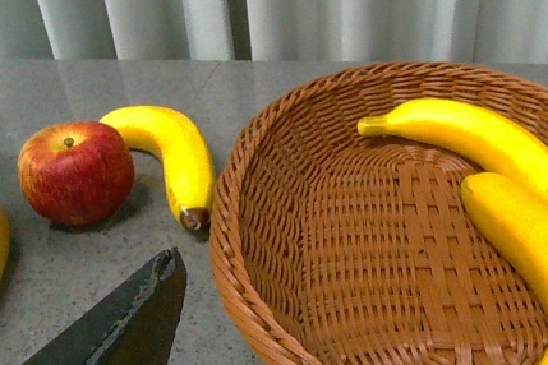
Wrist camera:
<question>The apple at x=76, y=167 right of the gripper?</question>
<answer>nope</answer>
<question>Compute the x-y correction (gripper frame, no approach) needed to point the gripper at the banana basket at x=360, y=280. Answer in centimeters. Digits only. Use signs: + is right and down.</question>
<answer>0.7, 14.5</answer>
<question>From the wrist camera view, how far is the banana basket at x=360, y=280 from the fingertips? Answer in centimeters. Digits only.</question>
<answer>20.2</answer>
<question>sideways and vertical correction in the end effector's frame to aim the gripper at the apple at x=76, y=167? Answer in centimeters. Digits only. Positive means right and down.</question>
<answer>-17.6, 10.7</answer>
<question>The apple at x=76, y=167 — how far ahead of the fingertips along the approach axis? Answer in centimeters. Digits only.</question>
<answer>20.0</answer>
